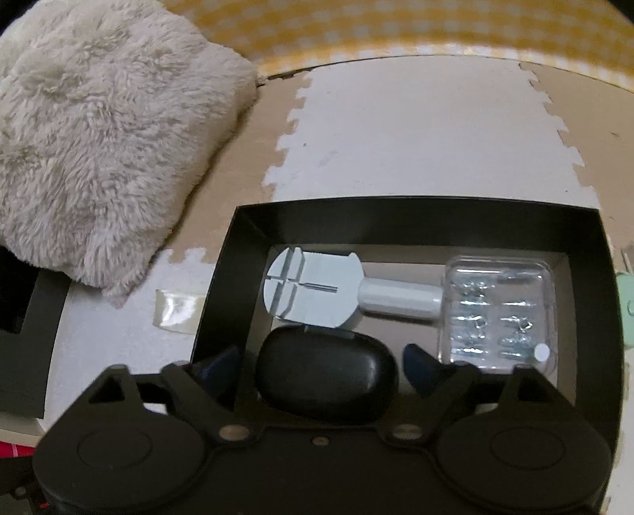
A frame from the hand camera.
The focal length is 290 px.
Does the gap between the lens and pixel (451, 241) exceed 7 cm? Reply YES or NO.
YES
